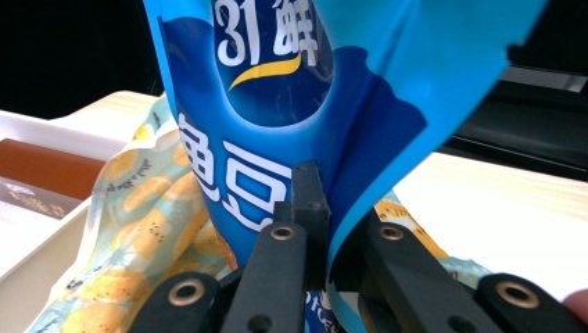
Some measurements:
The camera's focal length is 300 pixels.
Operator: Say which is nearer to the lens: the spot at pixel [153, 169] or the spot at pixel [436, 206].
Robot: spot at pixel [153, 169]
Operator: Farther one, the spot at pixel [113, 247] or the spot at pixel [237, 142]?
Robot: spot at pixel [113, 247]
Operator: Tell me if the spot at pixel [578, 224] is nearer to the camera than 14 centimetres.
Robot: nope
